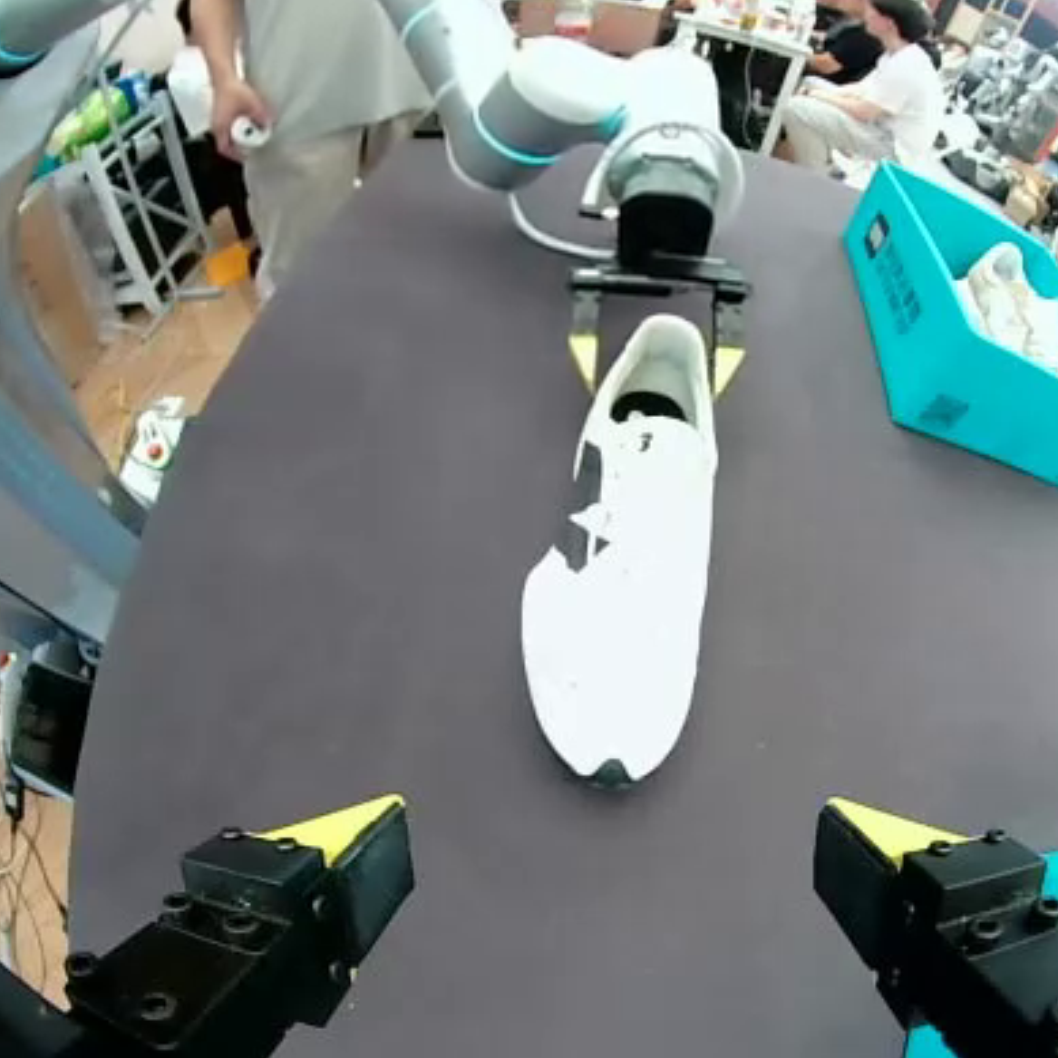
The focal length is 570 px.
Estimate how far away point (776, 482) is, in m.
0.447
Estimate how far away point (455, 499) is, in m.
0.398
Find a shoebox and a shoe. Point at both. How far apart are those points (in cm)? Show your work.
Shoebox: at (966, 393), depth ~ 43.7 cm
Shoe: at (616, 591), depth ~ 31.5 cm
Offset across the image ~ 37.8 cm
Depth offset = 43.7 - 31.5 = 12.2 cm
Distance = sqrt(offset across the image**2 + depth offset**2) = sqrt(37.8**2 + 12.2**2) = 39.7 cm
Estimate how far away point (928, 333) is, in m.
0.436
